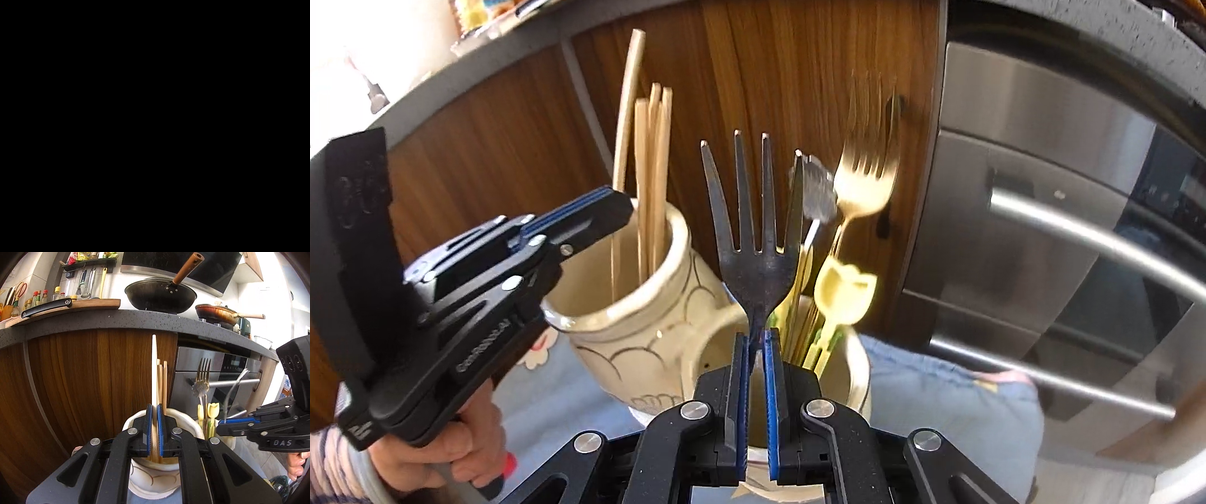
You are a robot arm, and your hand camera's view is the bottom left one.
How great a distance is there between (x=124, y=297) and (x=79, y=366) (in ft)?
2.20

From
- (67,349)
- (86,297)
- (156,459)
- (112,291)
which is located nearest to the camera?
(156,459)

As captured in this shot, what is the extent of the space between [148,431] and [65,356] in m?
0.30

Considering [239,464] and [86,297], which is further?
[86,297]

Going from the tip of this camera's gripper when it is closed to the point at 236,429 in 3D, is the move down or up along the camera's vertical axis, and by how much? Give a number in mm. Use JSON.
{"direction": "down", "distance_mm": 28}

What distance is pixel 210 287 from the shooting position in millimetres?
702

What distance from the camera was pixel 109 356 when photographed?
0.940 ft

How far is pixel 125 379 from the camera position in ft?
1.07

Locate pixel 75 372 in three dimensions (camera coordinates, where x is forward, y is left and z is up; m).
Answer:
(0.276, 0.213, 0.017)

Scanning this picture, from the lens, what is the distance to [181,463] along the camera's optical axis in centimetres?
5.4

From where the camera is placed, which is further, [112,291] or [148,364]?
[112,291]

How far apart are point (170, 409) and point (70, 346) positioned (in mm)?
284

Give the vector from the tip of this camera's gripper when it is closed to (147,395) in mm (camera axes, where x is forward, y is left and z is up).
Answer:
(235, 18, -17)

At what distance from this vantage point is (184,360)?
34.9 centimetres

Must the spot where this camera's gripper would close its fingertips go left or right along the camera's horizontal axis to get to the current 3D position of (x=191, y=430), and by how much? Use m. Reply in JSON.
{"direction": "right", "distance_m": 0.043}

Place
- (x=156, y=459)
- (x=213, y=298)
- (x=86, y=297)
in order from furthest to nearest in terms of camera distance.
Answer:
(x=213, y=298), (x=86, y=297), (x=156, y=459)

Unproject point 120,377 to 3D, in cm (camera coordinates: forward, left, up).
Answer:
(31.7, 9.1, 0.6)

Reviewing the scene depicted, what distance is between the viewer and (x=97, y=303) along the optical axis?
18.0 cm

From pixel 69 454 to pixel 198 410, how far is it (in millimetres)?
627

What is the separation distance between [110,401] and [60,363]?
0.19m

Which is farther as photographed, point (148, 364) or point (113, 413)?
point (113, 413)

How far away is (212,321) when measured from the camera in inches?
24.34

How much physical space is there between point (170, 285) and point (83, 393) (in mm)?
485

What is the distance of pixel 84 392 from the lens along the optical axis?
305 millimetres

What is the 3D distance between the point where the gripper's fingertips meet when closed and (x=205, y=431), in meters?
0.10

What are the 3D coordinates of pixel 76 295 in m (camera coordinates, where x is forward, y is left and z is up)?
(0.524, 0.518, 0.565)

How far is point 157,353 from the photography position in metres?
0.32
